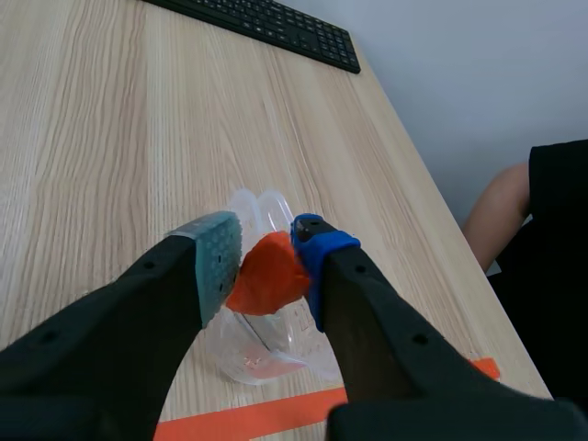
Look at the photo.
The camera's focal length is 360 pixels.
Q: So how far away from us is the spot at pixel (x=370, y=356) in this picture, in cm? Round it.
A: 7 cm from the camera.
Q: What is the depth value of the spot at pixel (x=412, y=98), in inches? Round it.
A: Its depth is about 29 in.
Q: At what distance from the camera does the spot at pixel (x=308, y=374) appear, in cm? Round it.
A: Somewhere near 28 cm.
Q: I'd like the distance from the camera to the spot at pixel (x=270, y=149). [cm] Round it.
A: It's about 41 cm away.
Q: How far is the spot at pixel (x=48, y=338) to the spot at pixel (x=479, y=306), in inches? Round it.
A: Roughly 17 in in a straight line.
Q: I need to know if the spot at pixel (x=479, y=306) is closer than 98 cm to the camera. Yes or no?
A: yes
